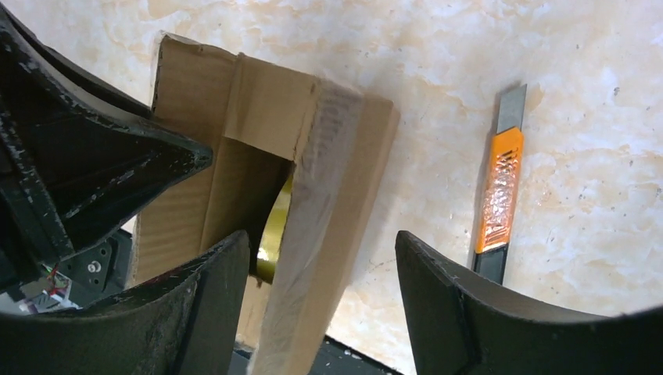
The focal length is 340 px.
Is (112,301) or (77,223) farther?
(77,223)

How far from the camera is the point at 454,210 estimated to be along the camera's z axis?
0.969 feet

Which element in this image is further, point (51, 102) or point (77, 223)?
point (77, 223)

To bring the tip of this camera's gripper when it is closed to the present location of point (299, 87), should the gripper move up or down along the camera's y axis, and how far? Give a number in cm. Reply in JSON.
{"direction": "up", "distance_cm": 7.7}

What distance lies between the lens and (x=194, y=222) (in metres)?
0.206

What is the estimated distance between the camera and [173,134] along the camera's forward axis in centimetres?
15.3

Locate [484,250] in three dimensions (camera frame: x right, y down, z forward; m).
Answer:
(0.127, 0.050, 0.280)

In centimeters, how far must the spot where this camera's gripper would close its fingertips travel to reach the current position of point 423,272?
5.5

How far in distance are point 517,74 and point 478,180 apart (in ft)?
0.292

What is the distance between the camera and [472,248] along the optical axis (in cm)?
29.7

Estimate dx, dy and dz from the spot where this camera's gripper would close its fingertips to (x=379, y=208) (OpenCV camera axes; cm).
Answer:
(4.8, -0.4, 16.2)

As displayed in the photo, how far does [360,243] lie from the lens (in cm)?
32.0

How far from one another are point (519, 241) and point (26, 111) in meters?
0.321

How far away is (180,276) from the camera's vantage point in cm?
9.2

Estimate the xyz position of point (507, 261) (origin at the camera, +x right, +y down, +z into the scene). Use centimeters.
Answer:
(15.3, 6.2, 29.2)

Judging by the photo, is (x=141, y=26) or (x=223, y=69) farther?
(x=141, y=26)

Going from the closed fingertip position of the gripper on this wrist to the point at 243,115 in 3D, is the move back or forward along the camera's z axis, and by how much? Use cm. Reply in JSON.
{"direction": "forward", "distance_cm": 4.9}

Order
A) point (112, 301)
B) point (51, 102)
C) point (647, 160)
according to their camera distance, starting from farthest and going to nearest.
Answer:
point (647, 160), point (51, 102), point (112, 301)

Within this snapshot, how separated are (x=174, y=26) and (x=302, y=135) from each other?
23.5cm

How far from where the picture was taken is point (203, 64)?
0.567ft

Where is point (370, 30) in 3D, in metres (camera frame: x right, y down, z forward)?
(0.033, -0.135, 0.287)

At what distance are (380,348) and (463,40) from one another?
0.291 m

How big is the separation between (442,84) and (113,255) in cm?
39.5

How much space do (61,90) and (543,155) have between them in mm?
306

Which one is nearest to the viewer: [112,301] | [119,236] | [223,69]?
[112,301]

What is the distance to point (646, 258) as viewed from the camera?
0.876 ft

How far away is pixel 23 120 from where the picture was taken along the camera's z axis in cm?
10.0
